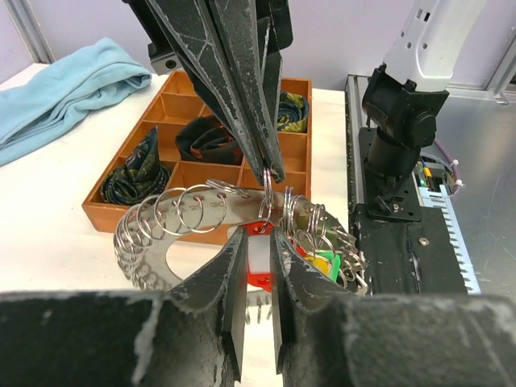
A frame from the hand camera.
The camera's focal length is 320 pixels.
Measured from the camera, the wooden tray near <176, 105> is 53.7 centimetres away.
With respect to the gripper tips, the lateral displacement of the wooden tray near <176, 105> is 14.3 centimetres to the left.
